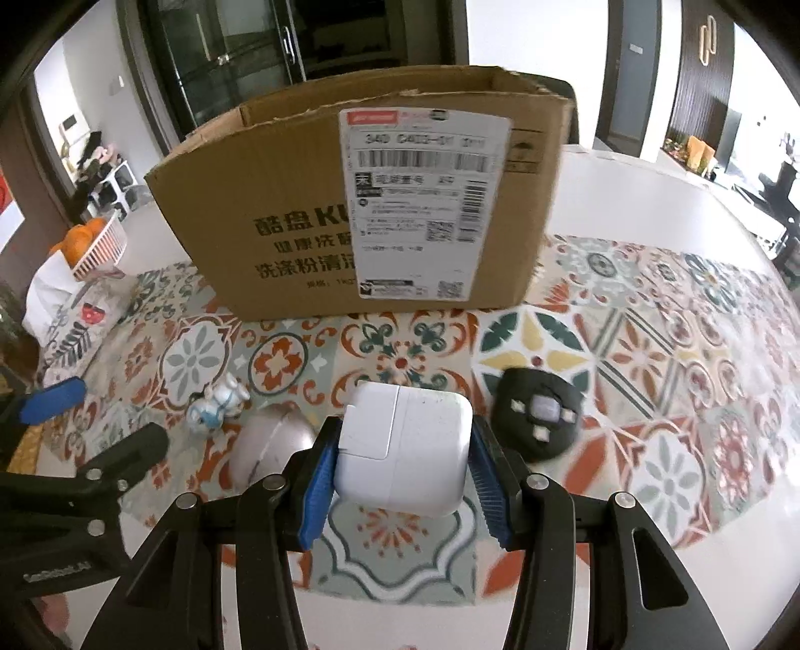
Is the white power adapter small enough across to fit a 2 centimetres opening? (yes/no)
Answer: No
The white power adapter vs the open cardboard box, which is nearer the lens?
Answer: The white power adapter
